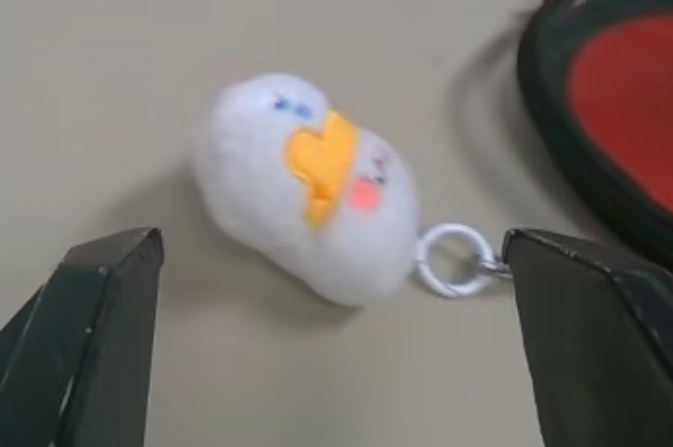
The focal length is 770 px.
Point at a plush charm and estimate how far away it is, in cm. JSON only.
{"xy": [302, 185], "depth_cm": 18.3}
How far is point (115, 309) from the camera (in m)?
0.074
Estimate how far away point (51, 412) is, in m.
0.062
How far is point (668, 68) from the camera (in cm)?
26.7
